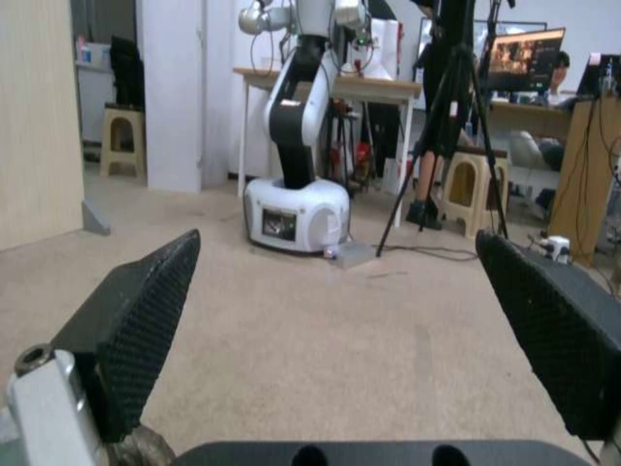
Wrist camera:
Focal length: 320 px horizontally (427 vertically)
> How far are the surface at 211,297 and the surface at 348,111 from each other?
Around 209.5 cm, point to point.
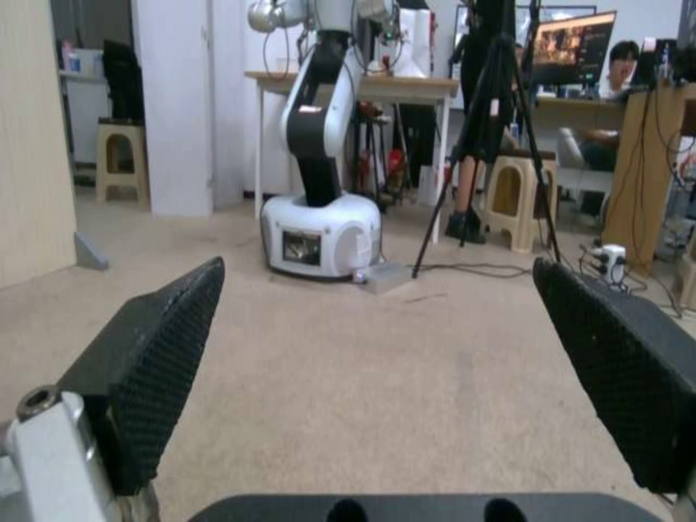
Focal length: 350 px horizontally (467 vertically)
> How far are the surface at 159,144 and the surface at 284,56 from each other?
Around 83.1 cm, point to point.
